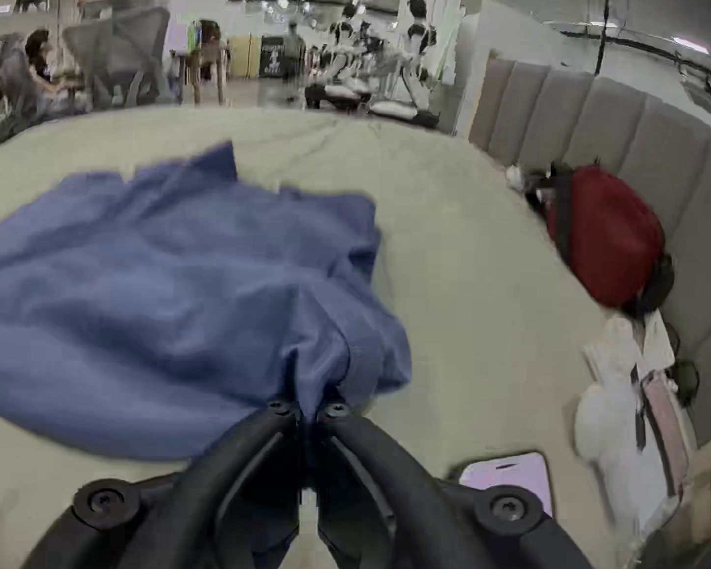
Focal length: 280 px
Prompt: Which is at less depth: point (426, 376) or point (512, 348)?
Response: point (426, 376)

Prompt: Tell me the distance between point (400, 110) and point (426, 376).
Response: approximately 2.850 meters

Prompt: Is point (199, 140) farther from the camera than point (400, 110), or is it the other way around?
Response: point (400, 110)

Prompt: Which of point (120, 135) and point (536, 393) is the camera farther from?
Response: point (120, 135)

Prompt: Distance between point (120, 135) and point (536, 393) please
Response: approximately 0.889 meters

